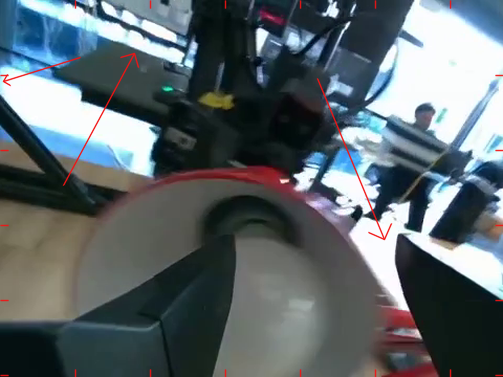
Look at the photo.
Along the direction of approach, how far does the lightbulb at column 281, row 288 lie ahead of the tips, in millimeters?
19 millimeters
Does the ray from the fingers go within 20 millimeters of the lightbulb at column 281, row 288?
no
